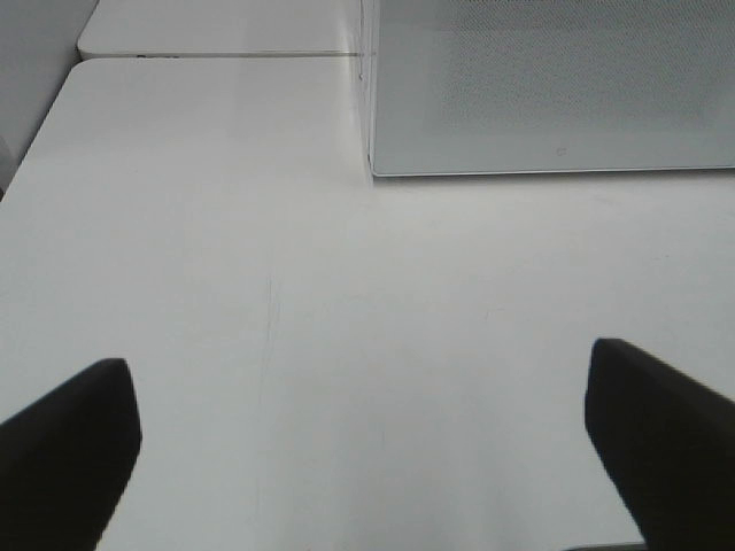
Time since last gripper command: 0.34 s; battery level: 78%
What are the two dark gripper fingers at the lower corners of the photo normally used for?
Gripping objects
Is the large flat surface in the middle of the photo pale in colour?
Yes, it is
Would the point at (541, 300) be farther from the viewpoint than the point at (106, 77)? Answer yes or no.
no
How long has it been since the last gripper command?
It has been 0.34 s since the last gripper command.
Camera-to-point @ (550, 79) range? Round it.
~48 centimetres
From the camera, how far is the point at (703, 521)? Round it.
~9 centimetres
So how far is the point at (703, 521) from the point @ (550, 79)? Round it.
~45 centimetres
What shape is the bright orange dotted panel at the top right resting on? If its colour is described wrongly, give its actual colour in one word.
Grey
